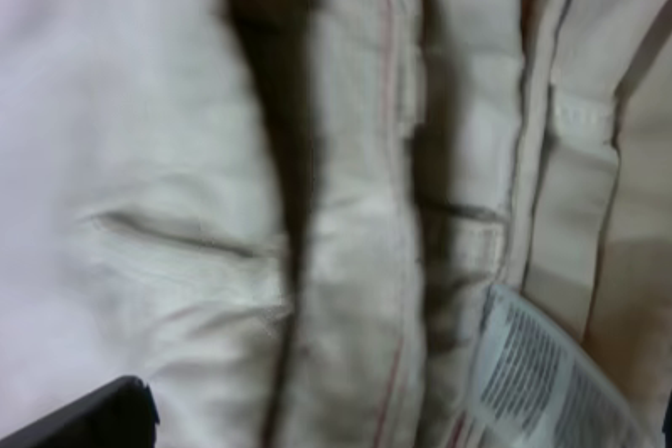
Question: Approach-axis distance from fingertips to the white label, please. Roughly is fine.
Answer: 32 millimetres

Question: Is the white label on the left or right of the gripper as seen in the photo?
Answer: right

